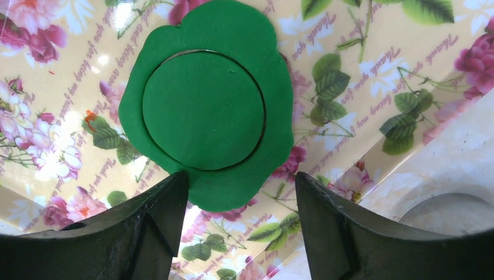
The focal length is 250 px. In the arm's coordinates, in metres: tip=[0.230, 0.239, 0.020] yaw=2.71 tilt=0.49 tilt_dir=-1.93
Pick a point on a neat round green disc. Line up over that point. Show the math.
Neat round green disc: pixel (203, 107)
Where the gripper would land: (240, 176)
Error right in the picture ≈ -0.018 m
Error up in the picture ≈ 0.042 m
Picture right, in the arm's axes = (cos(yaw), sin(yaw)) = (cos(2.71), sin(2.71)) = (-0.908, 0.418)
Picture up, in the arm's axes = (-sin(yaw), cos(yaw)) = (-0.418, -0.908)
Move = error right · picture right + error up · picture up = -0.018 · (-0.908, 0.418) + 0.042 · (-0.418, -0.908) = (-0.001, -0.046) m
Goal = tip + move = (0.230, 0.239) + (-0.001, -0.046) = (0.229, 0.193) m
Distance to move = √((-0.001)² + (-0.046)²) = 0.046 m
Lined up to begin with (within 0.02 m)? 0.046 ≥ 0.02, so no
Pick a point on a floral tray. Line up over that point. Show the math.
Floral tray: pixel (388, 61)
Where the gripper would land: (240, 176)
Error right in the picture ≈ 0.071 m
Error up in the picture ≈ 0.066 m
Picture right, in the arm's axes = (cos(yaw), sin(yaw)) = (cos(2.71), sin(2.71)) = (-0.908, 0.418)
Picture up, in the arm's axes = (-sin(yaw), cos(yaw)) = (-0.418, -0.908)
Move = error right · picture right + error up · picture up = 0.071 · (-0.908, 0.418) + 0.066 · (-0.418, -0.908) = (-0.092, -0.030) m
Goal = tip + move = (0.230, 0.239) + (-0.092, -0.030) = (0.138, 0.209) m
Distance to move = √((-0.092)² + (-0.030)²) = 0.097 m
Lined up to begin with (within 0.02 m)? 0.097 ≥ 0.02, so no
